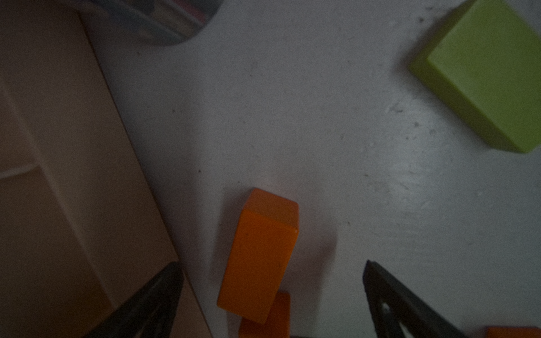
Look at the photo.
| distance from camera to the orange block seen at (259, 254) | 0.094 m |
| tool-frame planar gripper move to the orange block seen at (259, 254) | 0.006 m to the left; 0.009 m up |
